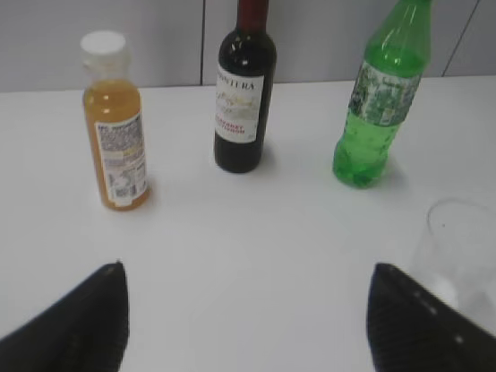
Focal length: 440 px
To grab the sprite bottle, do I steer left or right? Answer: The lateral correction needed for the sprite bottle is to the right.
